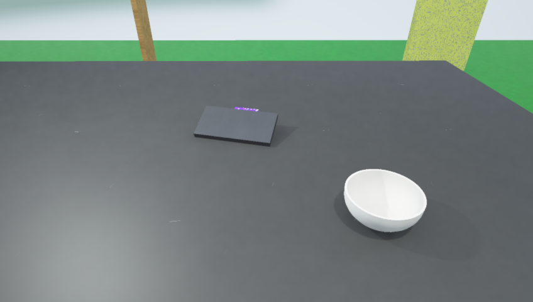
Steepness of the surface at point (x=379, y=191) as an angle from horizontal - 47 degrees
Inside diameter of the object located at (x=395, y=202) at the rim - 10.2 cm
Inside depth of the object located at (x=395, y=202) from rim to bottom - 4.4 cm
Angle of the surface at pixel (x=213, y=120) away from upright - 69 degrees
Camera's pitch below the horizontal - 33 degrees
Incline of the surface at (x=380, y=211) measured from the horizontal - 0 degrees
